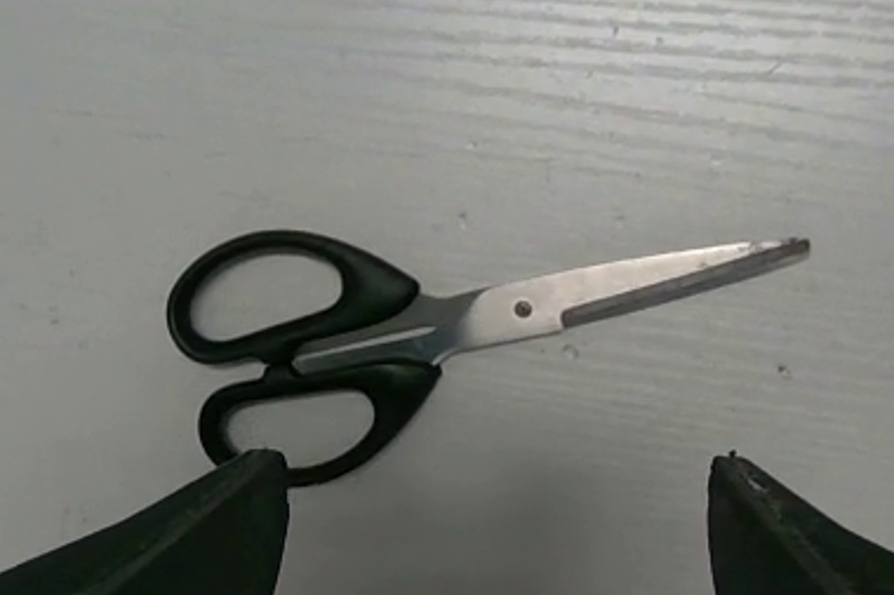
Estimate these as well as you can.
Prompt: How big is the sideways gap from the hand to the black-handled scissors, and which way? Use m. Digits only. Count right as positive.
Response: -0.031

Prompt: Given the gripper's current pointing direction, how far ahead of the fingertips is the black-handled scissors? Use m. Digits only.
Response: 0.069

